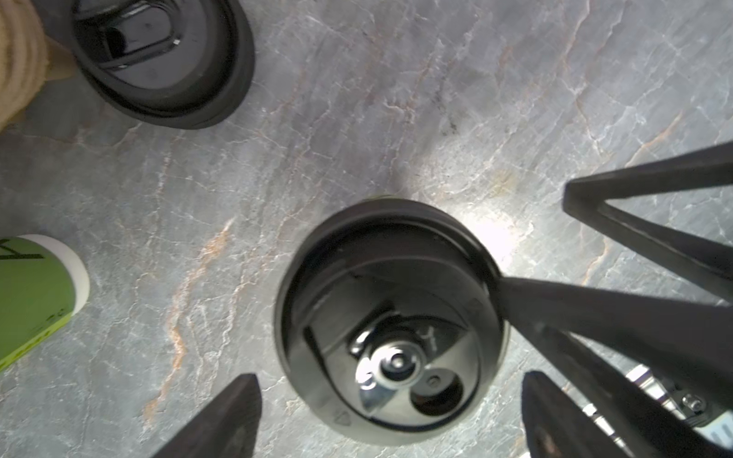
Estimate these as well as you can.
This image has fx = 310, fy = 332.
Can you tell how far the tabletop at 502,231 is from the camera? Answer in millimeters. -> 220 mm
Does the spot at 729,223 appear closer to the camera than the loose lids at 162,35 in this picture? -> No
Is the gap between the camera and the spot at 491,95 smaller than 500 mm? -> Yes
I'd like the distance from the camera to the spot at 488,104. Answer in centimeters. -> 19.9 cm
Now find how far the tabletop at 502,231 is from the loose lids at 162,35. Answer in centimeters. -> 23.3 cm
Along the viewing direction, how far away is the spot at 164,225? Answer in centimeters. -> 22.2 cm
